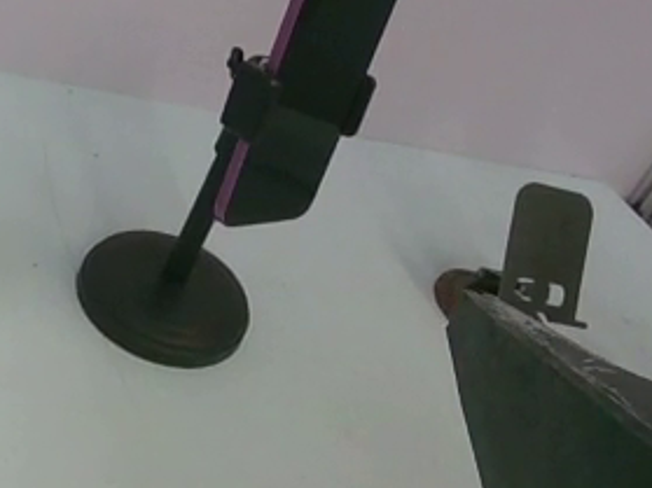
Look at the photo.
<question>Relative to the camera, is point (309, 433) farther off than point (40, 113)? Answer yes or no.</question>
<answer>No.</answer>
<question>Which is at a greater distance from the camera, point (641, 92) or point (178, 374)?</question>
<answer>Point (641, 92) lies farther out.</answer>
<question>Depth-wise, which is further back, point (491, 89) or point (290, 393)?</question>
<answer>It's point (491, 89).</answer>
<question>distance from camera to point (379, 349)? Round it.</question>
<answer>Point (379, 349) sits about 25 inches away.</answer>
